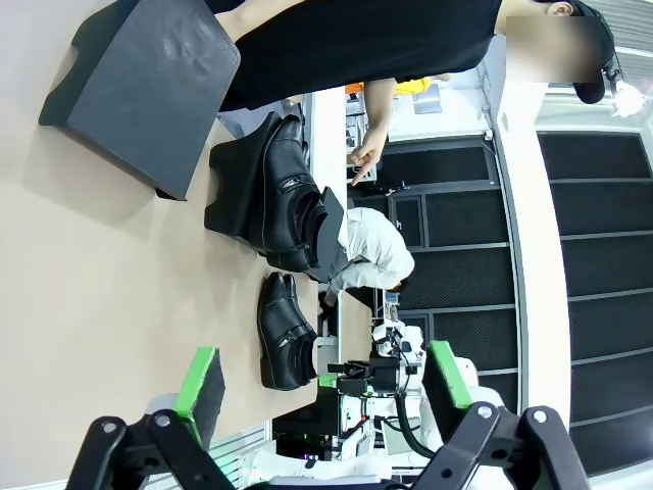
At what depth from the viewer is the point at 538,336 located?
4.026 metres

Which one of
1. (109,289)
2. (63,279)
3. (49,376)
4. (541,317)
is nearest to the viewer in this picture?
(49,376)

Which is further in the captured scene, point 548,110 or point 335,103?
point 548,110

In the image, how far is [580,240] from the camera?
4.107 metres

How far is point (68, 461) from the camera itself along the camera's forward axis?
284mm

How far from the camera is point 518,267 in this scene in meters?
4.439

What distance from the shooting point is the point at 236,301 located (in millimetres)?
705

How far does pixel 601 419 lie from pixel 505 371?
1.569m

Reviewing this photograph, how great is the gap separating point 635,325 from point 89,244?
5448 millimetres

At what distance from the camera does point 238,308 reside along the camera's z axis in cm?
70.9

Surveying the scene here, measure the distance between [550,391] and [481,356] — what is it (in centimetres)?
111.6

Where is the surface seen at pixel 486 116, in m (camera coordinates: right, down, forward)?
(2.506, -2.088, 5.168)

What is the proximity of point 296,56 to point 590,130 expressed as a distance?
535.5cm

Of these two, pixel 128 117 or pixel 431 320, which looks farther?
pixel 431 320

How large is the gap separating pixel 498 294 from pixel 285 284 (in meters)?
4.596

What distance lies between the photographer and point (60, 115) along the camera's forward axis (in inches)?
10.97

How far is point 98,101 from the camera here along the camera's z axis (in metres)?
0.302

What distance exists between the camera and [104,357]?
1.218ft

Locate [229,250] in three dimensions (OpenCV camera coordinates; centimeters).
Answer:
(-18.5, 0.0, 69.3)

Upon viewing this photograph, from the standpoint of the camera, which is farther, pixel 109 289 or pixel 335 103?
pixel 335 103

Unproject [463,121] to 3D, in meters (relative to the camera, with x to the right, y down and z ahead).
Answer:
(2.160, -2.012, 5.297)

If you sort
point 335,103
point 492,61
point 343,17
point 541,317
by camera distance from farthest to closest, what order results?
point 492,61
point 541,317
point 335,103
point 343,17

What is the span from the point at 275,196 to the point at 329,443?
6.341ft
